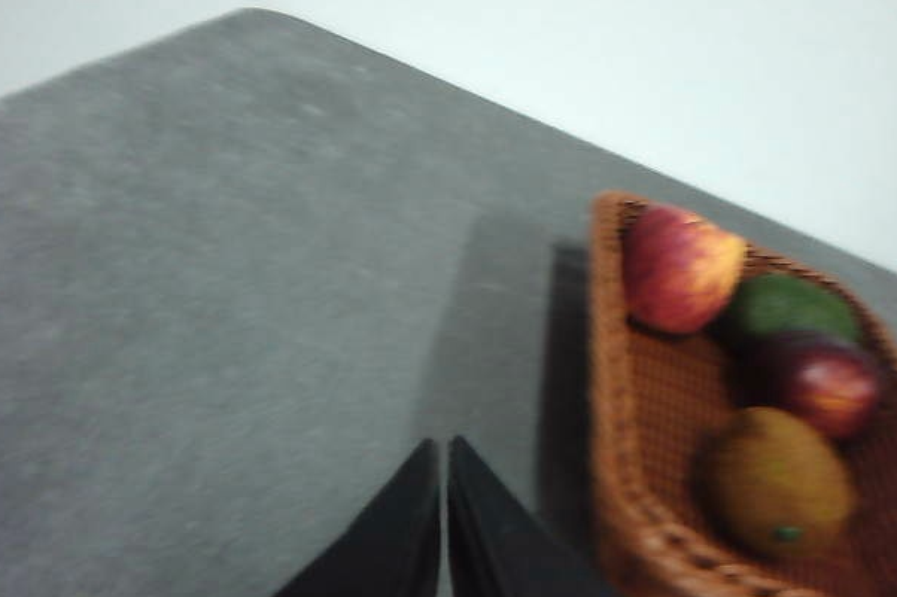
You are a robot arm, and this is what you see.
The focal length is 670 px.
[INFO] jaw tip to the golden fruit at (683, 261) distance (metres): 0.291
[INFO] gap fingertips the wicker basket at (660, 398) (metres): 0.265
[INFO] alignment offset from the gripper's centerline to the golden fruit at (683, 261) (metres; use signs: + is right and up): (0.132, -0.043)
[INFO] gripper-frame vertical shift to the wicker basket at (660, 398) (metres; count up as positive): -0.107
